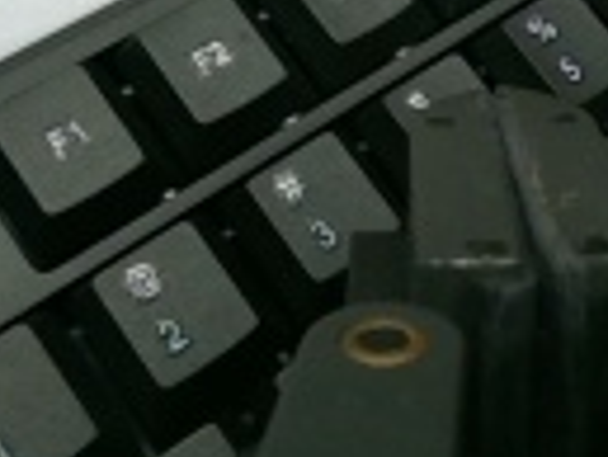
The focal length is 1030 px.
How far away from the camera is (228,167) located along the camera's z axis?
11.8 centimetres

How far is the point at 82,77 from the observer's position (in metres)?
0.116

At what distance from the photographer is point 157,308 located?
11.0 centimetres

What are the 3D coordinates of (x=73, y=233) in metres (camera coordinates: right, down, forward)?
(-0.024, 0.000, 0.113)

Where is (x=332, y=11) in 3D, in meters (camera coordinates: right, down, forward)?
(0.004, -0.026, 0.122)

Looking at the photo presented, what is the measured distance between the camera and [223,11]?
121 mm

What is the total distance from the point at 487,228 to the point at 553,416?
0.051 feet

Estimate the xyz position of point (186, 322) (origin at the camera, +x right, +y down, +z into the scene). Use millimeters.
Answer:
(-12, 9, 110)

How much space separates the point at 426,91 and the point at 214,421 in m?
0.044

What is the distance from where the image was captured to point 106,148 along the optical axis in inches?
4.49

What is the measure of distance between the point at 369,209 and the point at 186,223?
0.066 feet

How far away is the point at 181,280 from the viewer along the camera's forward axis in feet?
0.364

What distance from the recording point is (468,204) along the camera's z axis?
84 mm

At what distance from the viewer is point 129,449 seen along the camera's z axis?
108 mm

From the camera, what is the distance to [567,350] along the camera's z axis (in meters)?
0.077
